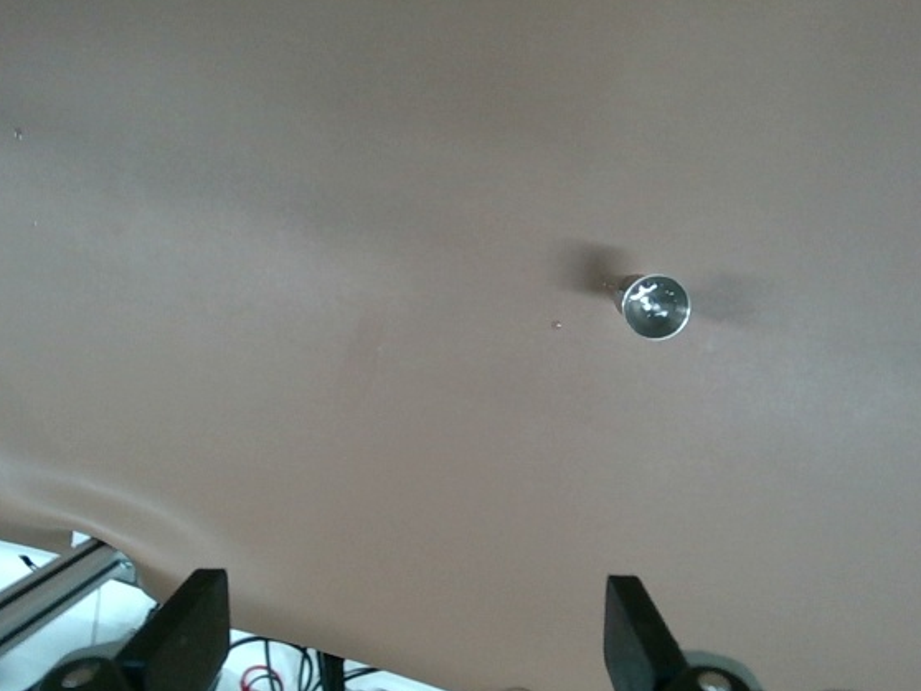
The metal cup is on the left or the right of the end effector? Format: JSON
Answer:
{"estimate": "right"}
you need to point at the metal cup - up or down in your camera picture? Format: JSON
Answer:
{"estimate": "up"}
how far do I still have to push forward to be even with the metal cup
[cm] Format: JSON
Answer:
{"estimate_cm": 31.6}
